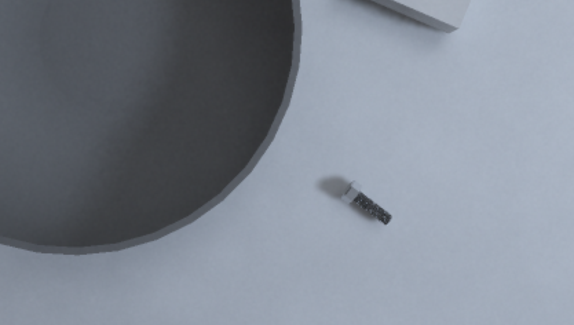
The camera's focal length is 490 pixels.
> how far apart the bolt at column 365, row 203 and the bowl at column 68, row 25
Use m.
0.160m
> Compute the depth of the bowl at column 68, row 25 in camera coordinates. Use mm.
229mm
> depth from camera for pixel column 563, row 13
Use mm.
217mm
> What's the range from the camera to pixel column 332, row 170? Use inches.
9.2in
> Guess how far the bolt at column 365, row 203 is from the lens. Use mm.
228mm
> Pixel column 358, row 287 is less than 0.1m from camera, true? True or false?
false
